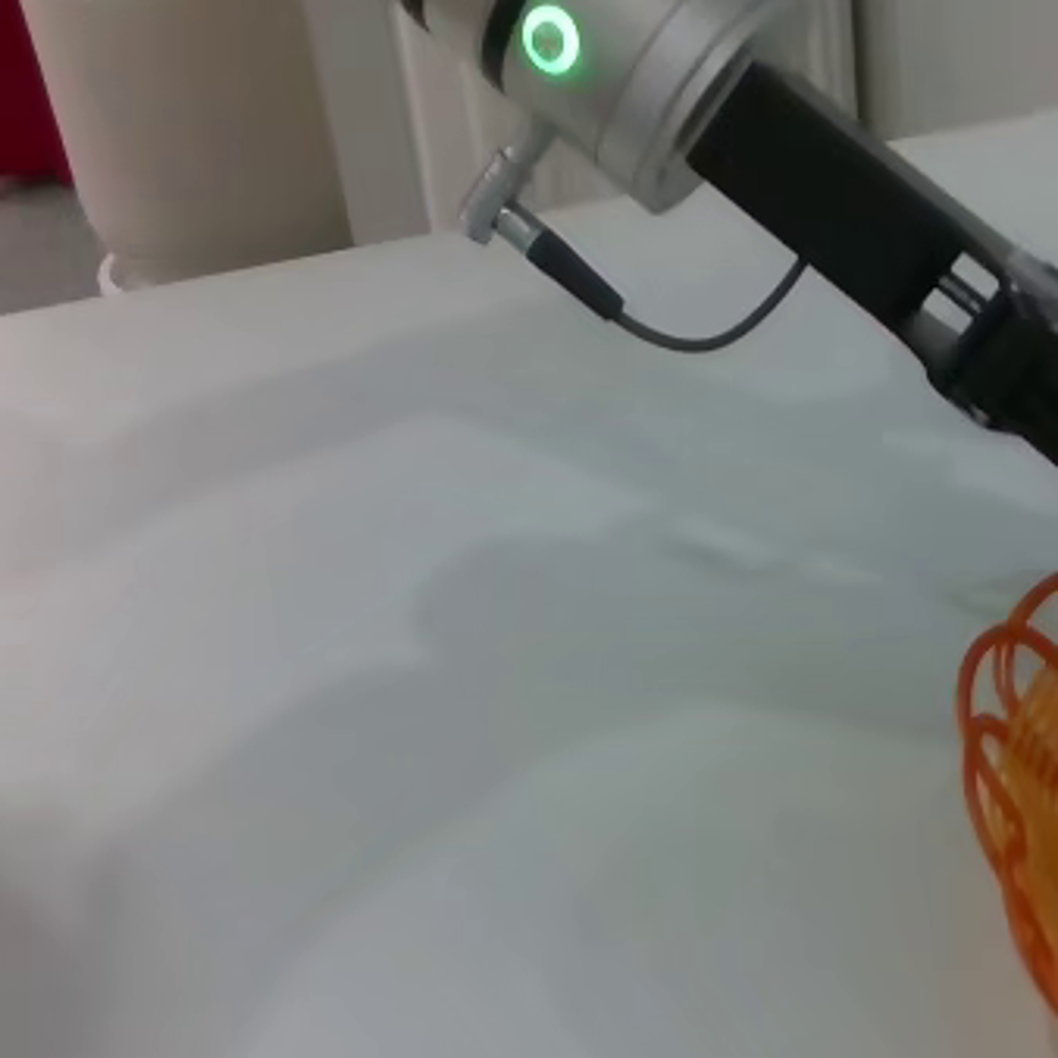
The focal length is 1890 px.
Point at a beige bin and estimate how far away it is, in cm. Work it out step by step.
Location: (183, 86)
Opposite edges: (63, 134), (314, 80)
Size in the image = √((314 − 63)² + (134 − 80)²) = 257 px
Physical size ≈ 23.3 cm
Distance from the camera = focal length × physical size ÷ size in the image = 1890 × 23.3 ÷ 257 = 171.4 cm
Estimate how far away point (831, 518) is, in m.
0.52
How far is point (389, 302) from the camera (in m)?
0.69
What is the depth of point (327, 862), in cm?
42.3
